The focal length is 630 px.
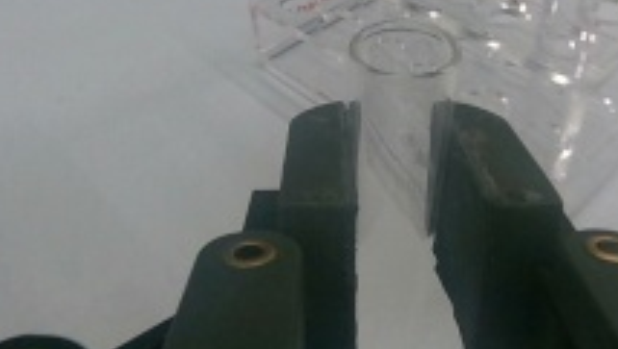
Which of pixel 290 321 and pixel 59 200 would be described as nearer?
pixel 290 321

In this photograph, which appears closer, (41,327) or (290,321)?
(290,321)

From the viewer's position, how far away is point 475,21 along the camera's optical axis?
0.611 feet

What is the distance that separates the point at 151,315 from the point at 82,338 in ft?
0.07

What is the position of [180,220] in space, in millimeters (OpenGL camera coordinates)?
(-46, -17, -231)

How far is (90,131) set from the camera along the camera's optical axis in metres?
0.27

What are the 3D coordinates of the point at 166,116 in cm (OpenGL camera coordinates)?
(-6.0, 2.5, -27.1)

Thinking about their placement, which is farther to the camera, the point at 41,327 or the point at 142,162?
the point at 142,162

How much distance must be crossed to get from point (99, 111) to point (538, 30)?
185 millimetres

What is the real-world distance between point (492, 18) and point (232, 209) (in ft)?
0.37

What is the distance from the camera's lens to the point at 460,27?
187mm

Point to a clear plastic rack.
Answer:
(472,4)

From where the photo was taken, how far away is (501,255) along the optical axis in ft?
0.24

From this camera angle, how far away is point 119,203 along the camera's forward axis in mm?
239

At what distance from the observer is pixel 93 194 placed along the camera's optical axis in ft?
0.79

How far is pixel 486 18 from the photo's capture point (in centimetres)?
18.7

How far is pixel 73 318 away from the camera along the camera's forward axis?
0.674ft
